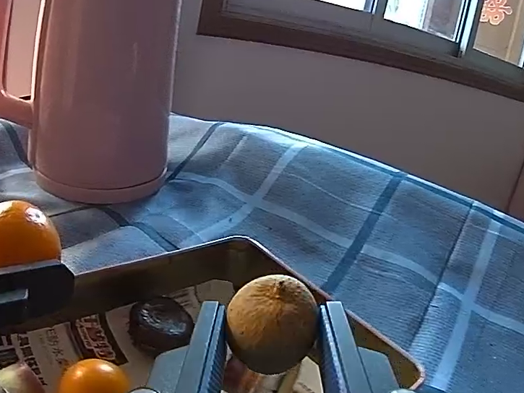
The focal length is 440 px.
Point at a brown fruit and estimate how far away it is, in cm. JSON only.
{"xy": [272, 316], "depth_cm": 10.6}
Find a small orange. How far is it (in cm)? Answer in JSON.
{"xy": [15, 232], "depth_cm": 13.1}
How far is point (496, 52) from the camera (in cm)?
181.0
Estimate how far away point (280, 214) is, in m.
0.386
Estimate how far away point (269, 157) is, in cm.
43.2
